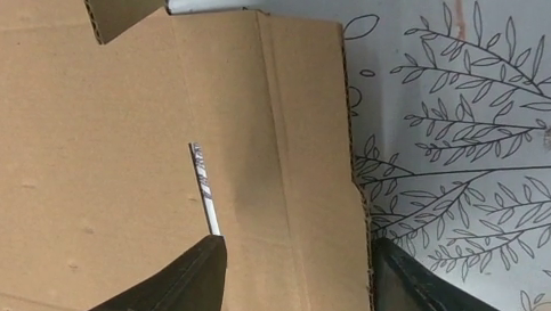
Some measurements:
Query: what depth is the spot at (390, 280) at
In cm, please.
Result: 10.8 cm.
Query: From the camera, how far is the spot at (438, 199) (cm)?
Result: 13.6 cm.
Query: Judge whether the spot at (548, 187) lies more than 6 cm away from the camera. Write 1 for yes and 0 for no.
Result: 1
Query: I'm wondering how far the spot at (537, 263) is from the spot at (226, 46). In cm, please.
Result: 10.7 cm.
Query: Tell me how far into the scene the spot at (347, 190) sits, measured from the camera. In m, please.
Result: 0.131 m.
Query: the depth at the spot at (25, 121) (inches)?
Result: 7.7 in.
